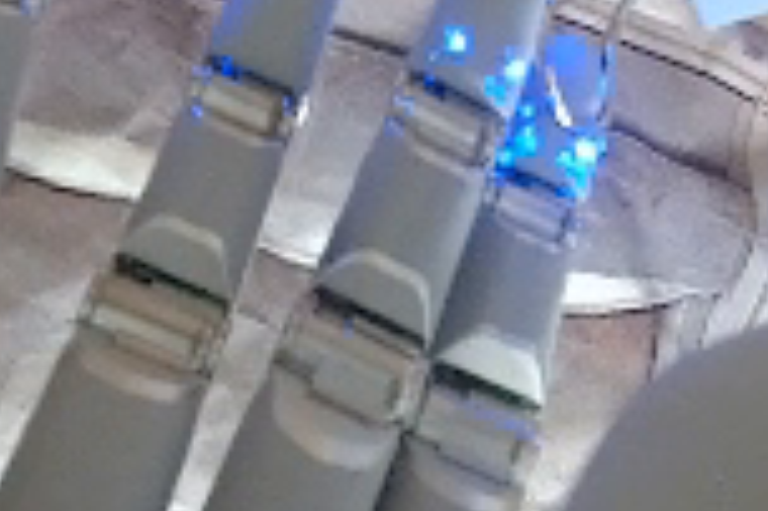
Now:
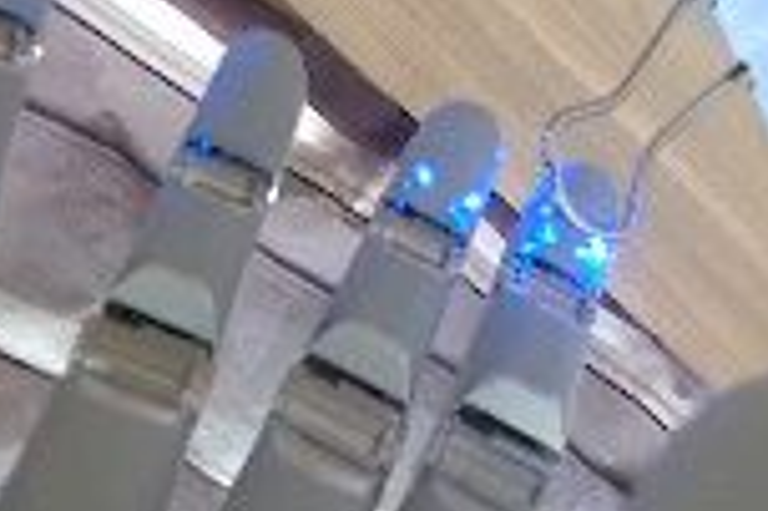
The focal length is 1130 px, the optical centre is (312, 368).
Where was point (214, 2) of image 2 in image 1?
out of view
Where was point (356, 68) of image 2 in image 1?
out of view
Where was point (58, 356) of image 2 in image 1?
[111, 175]
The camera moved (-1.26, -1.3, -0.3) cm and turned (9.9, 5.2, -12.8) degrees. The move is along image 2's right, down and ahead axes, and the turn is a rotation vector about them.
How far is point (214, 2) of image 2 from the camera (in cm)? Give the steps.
Same point in image 1: out of view, so can't triangulate
Estimated depth ≈ 57.9 cm
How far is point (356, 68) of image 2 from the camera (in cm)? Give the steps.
Same point in image 1: out of view, so can't triangulate
Estimated depth ≈ 60.9 cm
